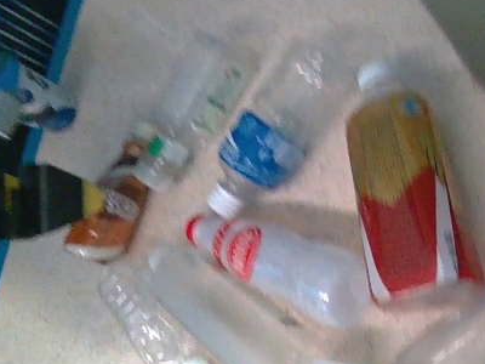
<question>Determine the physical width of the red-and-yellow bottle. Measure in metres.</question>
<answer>0.062</answer>
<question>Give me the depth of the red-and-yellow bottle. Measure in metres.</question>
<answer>0.292</answer>
